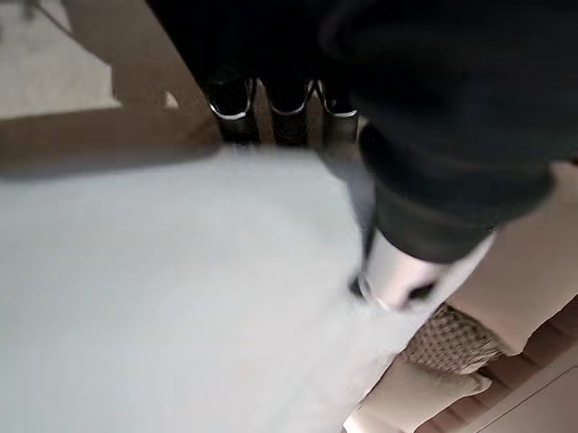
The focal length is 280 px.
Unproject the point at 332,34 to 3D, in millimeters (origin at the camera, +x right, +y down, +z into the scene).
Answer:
(9, -47, 68)

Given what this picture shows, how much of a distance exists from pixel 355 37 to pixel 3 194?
0.489 ft

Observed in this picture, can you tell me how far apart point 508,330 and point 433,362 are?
247 millimetres

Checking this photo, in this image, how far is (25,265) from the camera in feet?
0.30

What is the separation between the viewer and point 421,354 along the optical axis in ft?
3.08

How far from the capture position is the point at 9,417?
92 mm

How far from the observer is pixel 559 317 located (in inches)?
33.92

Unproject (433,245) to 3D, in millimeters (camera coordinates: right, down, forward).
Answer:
(55, 5, 113)

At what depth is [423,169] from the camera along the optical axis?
0.270ft

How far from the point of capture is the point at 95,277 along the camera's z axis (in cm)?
9.9

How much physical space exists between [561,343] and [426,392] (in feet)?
1.48

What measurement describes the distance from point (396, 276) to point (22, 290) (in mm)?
135

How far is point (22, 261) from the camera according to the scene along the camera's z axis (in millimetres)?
91

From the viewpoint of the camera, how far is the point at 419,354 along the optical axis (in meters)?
0.94
